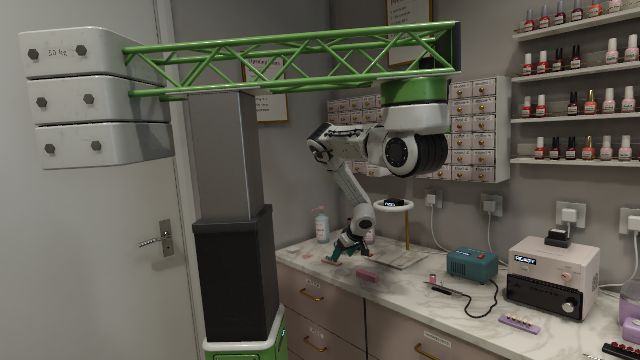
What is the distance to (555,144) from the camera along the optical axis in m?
1.15

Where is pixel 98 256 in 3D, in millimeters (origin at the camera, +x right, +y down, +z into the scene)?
(-792, 274, 1247)

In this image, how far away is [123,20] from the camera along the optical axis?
4.092ft

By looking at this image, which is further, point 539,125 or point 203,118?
point 539,125

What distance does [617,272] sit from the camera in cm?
111.4

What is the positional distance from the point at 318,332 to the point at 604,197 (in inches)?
45.95

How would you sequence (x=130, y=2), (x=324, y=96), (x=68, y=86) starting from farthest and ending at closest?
(x=324, y=96) → (x=130, y=2) → (x=68, y=86)

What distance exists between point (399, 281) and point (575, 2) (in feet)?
3.48

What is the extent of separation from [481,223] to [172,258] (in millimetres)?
1268

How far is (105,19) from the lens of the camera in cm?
121.1

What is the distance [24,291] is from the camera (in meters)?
1.12

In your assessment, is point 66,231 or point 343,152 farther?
point 66,231

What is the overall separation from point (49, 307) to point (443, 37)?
1.44m

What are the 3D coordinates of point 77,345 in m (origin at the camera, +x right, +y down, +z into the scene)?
(-0.851, 0.581, 1.223)

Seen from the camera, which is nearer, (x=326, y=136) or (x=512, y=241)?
(x=326, y=136)

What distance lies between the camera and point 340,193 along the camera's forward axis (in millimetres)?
2018

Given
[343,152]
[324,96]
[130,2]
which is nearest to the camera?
[343,152]

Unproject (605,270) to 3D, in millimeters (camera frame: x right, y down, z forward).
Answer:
(930, 295, 1136)

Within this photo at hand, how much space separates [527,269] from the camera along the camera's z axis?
105.5 cm

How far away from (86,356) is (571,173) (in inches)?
70.81

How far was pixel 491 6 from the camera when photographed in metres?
1.28

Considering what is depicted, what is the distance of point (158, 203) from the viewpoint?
137.0cm

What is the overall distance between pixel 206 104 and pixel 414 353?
99.0 cm
